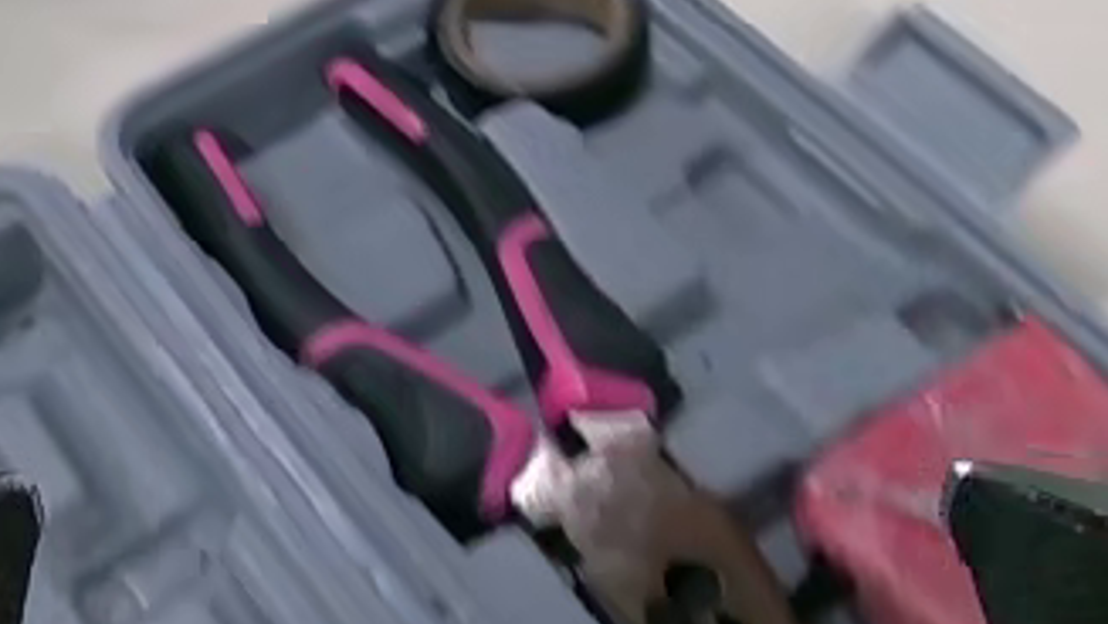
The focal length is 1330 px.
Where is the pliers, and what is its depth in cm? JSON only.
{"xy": [665, 564], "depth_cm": 20.3}
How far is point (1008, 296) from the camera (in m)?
0.228
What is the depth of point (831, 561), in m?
0.206
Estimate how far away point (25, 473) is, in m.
0.228
